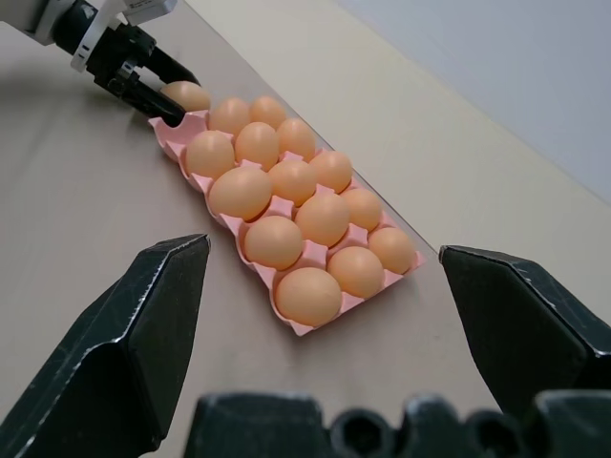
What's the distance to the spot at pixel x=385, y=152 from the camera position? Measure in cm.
47.0 centimeters from the camera.
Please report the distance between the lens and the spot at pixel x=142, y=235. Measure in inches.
Maybe 11.0 inches.
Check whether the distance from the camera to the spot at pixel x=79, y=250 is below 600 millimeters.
yep
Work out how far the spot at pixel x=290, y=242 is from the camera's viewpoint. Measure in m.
It's roughly 0.256 meters from the lens.
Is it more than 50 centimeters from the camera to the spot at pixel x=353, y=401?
nope
